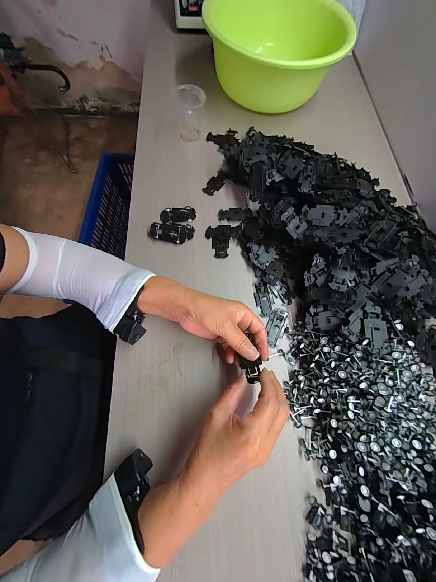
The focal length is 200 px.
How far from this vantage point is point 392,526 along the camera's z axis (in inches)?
9.23

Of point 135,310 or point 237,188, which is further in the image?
point 237,188

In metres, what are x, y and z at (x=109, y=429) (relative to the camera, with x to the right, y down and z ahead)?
(-0.153, 0.195, 0.284)

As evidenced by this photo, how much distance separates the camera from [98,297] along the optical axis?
29.5 cm

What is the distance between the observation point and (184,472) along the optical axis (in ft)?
0.708

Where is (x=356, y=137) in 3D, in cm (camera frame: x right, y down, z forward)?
(37.8, -42.1, 55.4)

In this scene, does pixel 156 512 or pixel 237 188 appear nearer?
pixel 156 512

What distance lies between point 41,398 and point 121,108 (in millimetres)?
1974

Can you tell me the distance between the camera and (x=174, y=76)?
581mm

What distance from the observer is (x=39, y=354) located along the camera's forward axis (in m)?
0.293

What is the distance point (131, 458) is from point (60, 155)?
181.1cm

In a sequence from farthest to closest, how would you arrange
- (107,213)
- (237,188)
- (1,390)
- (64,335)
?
(107,213) > (237,188) > (64,335) > (1,390)

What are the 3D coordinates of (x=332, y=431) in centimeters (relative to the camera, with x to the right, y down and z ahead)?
(16.0, 19.6, 28.3)

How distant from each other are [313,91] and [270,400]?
65.0cm

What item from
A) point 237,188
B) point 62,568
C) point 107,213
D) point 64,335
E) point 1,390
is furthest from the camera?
point 107,213

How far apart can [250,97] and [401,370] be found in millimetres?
623

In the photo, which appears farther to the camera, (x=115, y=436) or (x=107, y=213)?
(x=107, y=213)

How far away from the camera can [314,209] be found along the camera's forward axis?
0.315 m

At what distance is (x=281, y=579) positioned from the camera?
9.71 inches

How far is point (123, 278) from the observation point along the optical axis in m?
0.286

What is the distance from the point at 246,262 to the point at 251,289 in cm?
5.3

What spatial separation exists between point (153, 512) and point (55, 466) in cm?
18.6

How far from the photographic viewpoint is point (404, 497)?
9.86 inches
